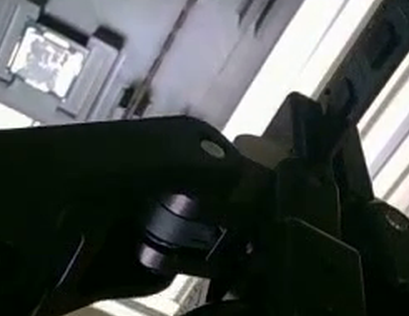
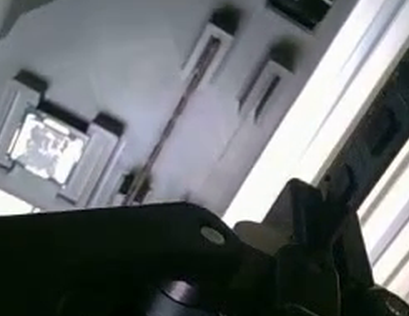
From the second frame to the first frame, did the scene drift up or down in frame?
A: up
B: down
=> A
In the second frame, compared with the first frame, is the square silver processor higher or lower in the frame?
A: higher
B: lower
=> B
